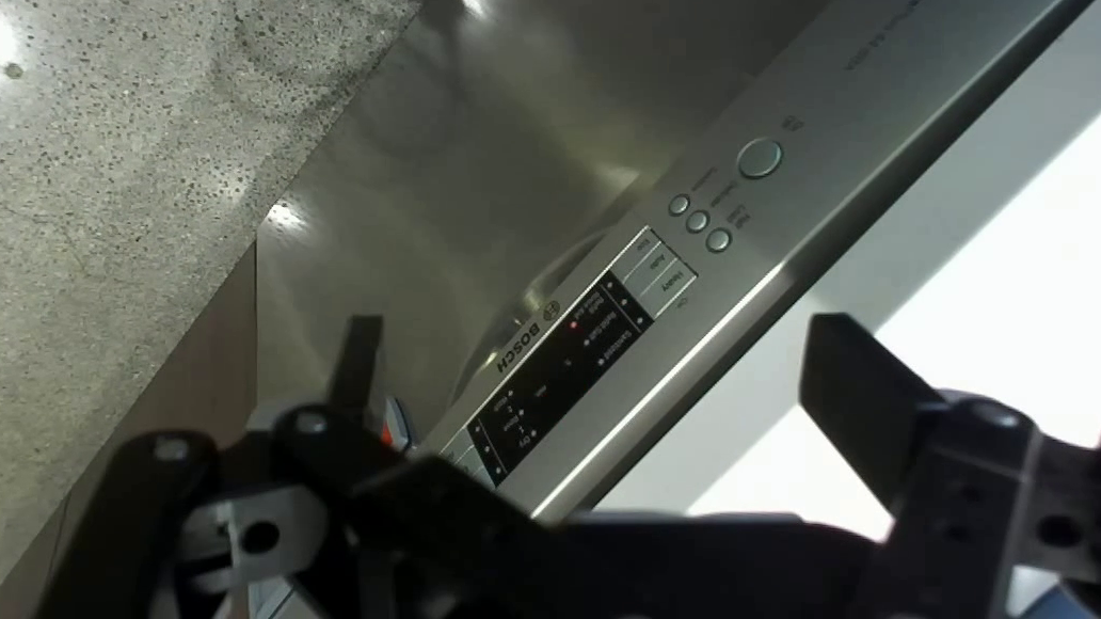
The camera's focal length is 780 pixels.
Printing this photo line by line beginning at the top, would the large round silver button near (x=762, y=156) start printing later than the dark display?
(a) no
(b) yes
a
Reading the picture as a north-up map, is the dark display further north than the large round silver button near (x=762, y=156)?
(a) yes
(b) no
b
